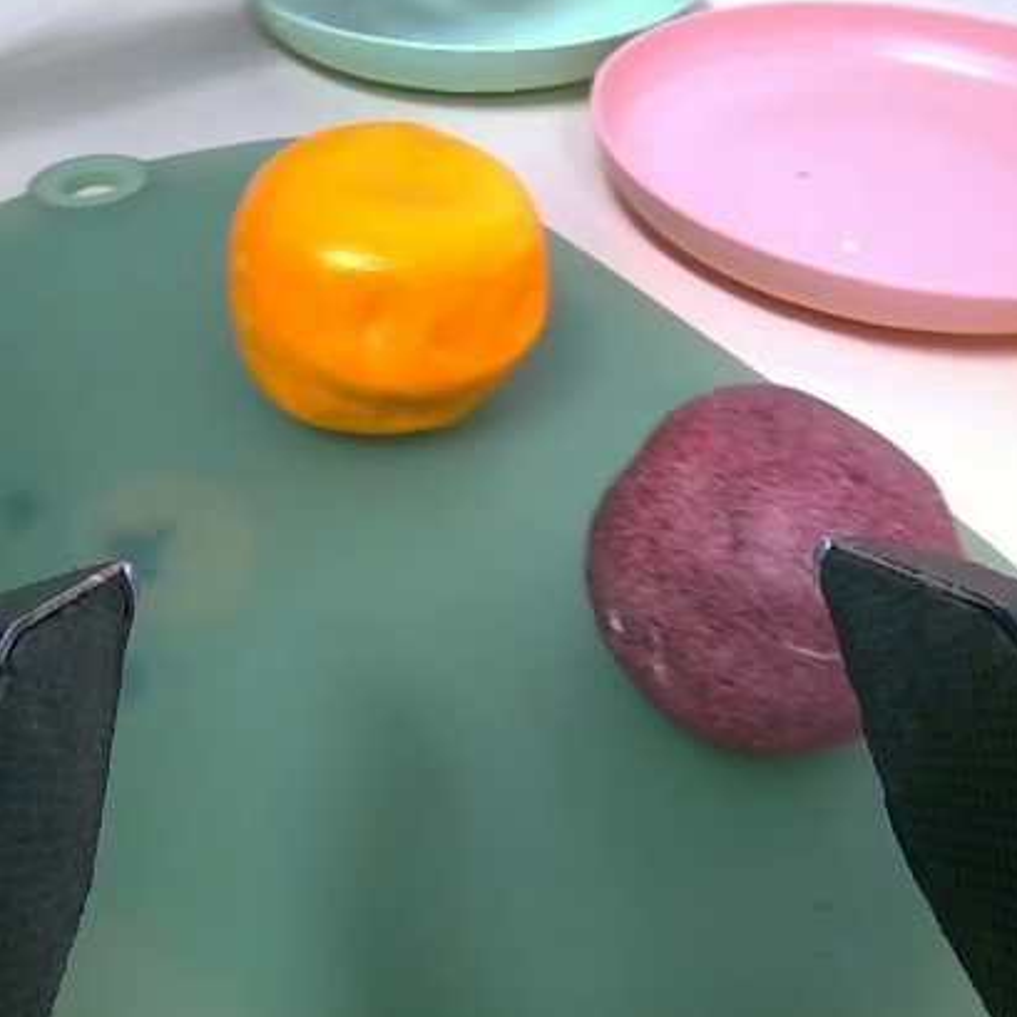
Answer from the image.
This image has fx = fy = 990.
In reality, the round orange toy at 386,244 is 67 mm wide.
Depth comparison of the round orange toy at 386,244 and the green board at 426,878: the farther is the round orange toy.
